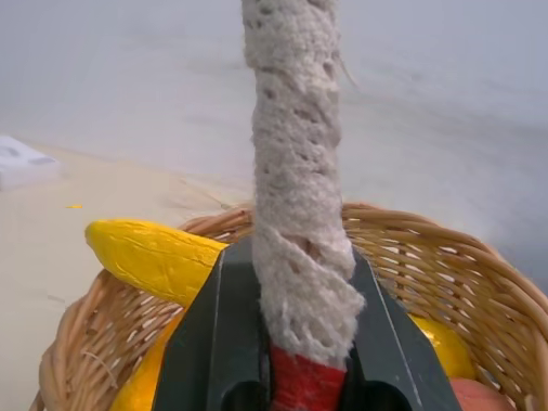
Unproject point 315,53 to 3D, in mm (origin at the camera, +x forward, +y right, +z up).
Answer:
(62, 6, 22)

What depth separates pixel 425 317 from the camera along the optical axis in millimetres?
243

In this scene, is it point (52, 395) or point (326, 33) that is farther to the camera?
point (52, 395)

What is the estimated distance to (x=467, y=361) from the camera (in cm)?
21.2

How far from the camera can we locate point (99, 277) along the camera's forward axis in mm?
180

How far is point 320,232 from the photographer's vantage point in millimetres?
61

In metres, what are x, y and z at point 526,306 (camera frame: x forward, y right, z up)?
(0.198, 0.116, -0.046)

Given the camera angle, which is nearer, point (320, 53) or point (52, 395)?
point (320, 53)

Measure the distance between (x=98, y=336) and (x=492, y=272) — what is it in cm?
18.0

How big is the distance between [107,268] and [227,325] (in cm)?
12.2

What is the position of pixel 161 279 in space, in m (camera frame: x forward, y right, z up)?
(0.162, -0.043, -0.028)

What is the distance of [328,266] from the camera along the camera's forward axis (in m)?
0.060

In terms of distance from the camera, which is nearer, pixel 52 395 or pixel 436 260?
pixel 52 395

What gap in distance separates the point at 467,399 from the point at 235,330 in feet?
0.582

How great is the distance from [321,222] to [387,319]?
2.0 cm

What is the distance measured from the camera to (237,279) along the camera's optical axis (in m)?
0.071

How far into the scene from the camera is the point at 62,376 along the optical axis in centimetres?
13.5

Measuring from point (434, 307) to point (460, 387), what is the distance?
51mm

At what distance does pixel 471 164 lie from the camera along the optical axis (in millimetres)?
637

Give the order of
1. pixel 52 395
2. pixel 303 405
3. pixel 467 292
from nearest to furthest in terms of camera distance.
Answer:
1. pixel 303 405
2. pixel 52 395
3. pixel 467 292

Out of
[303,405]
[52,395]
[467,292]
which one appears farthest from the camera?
[467,292]

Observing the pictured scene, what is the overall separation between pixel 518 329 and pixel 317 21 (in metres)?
0.192

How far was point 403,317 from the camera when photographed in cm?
6.9
